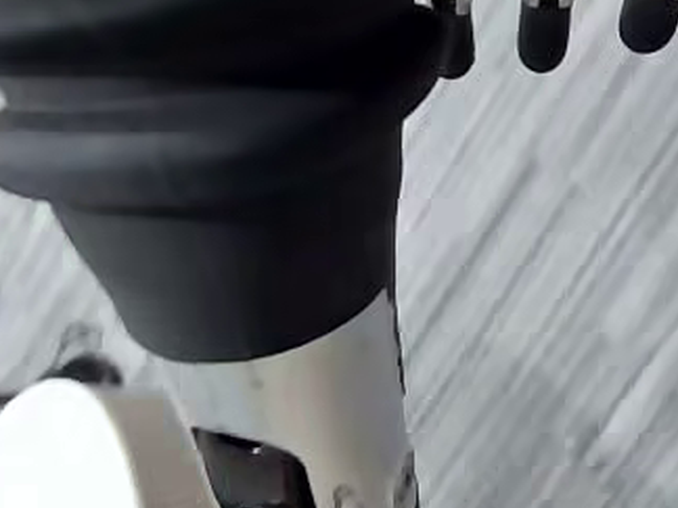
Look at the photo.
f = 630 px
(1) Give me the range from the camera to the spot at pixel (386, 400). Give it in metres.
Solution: 0.076 m
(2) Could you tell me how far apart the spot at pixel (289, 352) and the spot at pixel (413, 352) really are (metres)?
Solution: 0.802 m
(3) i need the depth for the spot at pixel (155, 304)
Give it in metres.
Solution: 0.065 m
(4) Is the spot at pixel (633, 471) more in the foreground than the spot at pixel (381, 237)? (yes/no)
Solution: No
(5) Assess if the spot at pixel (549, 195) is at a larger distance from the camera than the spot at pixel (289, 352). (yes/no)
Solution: Yes
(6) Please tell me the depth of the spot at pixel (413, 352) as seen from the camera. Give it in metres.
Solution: 0.853 m
